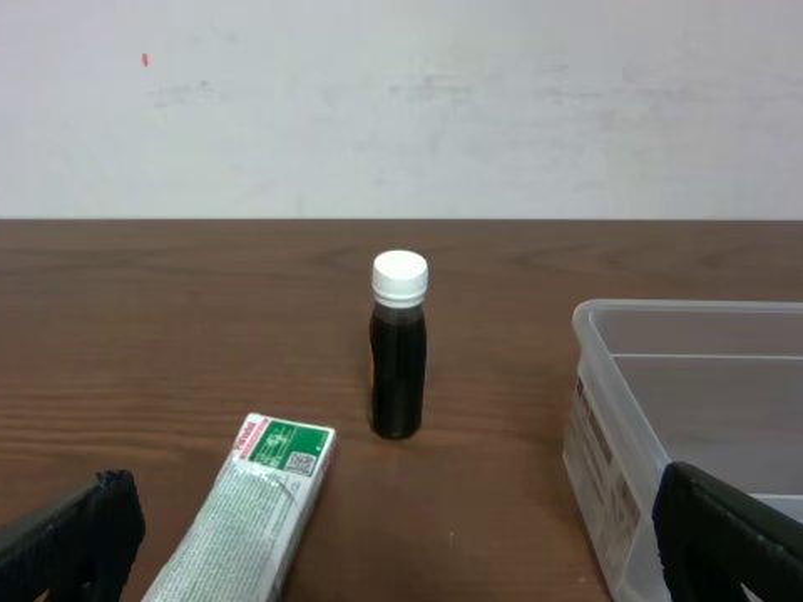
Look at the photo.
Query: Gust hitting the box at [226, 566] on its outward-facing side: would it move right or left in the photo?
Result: right
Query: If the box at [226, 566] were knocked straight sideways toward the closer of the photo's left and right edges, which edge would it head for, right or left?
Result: left
